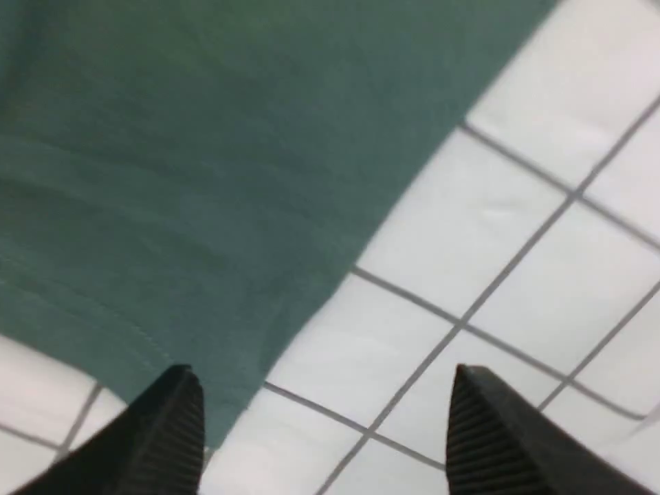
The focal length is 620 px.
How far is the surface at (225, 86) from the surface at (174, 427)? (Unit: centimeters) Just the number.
7.8
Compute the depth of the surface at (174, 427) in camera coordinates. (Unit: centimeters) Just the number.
9.5
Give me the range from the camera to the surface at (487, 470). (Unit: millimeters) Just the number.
97
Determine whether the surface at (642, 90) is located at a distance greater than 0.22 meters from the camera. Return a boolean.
false
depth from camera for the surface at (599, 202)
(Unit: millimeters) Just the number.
160
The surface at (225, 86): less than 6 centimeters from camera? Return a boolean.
false
